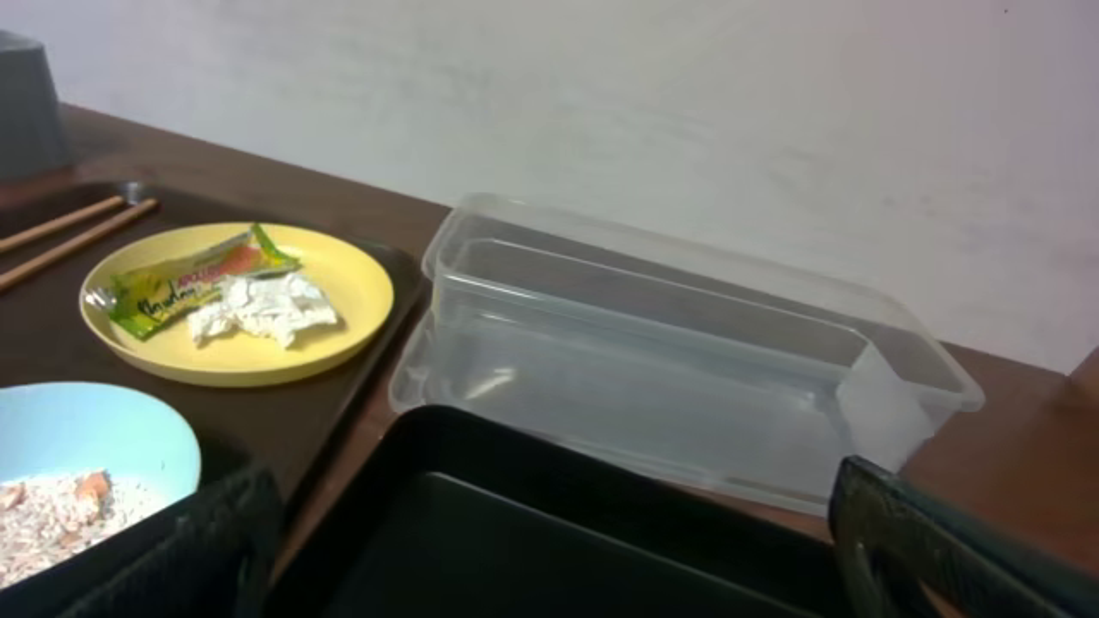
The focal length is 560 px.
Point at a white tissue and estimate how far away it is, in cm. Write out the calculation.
Pixel: (272, 308)
Edges: (187, 316), (331, 308)
Apparent size = √((331 − 187)² + (316 − 308)²) = 144 px
Real size ≈ 8.6 cm
Distance = focal length × real size / apparent size = 560 × 8.6 / 144 = 33.4 cm
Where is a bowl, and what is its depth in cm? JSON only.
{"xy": [78, 426], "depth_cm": 23.8}
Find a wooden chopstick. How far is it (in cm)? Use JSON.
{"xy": [134, 212], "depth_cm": 44.1}
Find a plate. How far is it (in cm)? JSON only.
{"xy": [237, 359], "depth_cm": 33.5}
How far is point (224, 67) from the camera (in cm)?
57.7
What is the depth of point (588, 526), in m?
0.289
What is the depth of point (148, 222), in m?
0.440
